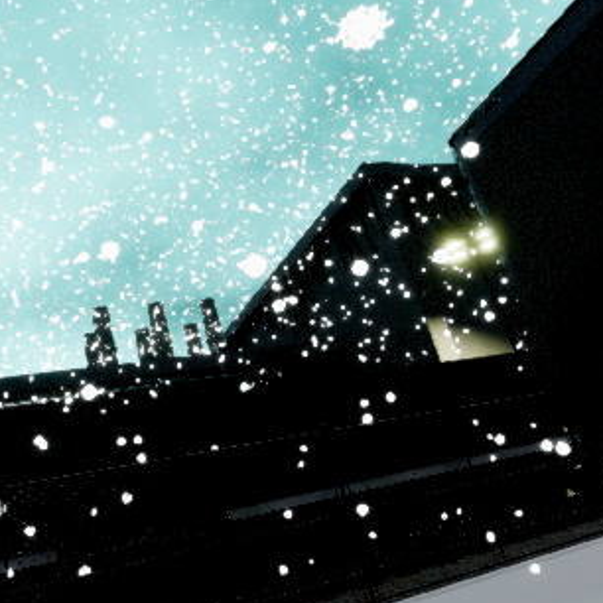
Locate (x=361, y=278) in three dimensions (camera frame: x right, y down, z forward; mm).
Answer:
(2813, -1226, 32036)

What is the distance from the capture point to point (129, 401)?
29453 millimetres

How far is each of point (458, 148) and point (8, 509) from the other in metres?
10.1

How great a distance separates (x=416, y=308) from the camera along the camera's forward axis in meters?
27.8

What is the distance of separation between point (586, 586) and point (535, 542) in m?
2.03

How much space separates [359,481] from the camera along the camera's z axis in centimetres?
1437

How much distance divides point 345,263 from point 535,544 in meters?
23.8

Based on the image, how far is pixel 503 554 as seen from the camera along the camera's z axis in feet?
29.1

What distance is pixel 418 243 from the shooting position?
97.4 feet

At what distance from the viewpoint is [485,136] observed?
548 cm

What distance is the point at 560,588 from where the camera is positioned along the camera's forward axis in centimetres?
808

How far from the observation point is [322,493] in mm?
13818

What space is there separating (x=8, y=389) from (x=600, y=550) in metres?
25.6

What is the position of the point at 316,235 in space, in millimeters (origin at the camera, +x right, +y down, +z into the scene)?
(594, -3560, 33301)

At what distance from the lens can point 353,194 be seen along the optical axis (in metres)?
30.2

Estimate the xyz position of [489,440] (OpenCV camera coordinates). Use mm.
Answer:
(4543, 3386, 16449)

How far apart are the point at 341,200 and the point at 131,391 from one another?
43.8 ft

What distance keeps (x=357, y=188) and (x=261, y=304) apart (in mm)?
13132
